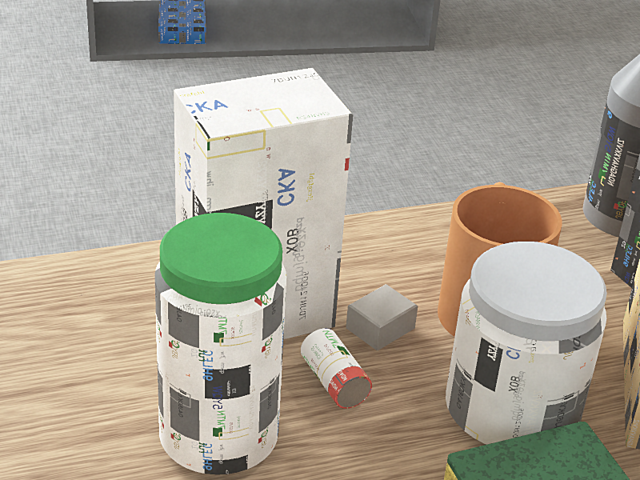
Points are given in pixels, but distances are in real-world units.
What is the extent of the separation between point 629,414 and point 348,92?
1.64m

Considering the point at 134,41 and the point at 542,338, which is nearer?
the point at 542,338

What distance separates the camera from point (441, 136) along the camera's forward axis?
7.303 feet

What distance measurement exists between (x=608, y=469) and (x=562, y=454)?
0.03 m

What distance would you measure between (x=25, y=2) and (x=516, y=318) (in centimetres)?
210.3

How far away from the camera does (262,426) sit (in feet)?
2.28

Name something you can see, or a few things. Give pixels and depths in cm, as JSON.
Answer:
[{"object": "jar", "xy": [219, 342], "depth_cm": 64.2}]

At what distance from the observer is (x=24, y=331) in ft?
2.63

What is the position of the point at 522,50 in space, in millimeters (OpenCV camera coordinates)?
(423, -395, 2524)

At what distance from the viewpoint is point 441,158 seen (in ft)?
7.10

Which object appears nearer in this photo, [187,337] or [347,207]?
[187,337]

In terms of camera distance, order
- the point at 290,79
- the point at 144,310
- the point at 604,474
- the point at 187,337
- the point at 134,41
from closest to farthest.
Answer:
the point at 187,337 → the point at 604,474 → the point at 290,79 → the point at 144,310 → the point at 134,41

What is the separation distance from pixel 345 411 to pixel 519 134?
5.126ft

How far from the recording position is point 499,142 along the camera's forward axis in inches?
87.38

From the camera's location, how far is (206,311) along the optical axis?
632 millimetres

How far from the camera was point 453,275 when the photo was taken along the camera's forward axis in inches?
31.58

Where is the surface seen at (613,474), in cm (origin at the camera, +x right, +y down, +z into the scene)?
(16.7, 13.4, 69.1)

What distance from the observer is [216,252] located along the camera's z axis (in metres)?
0.64
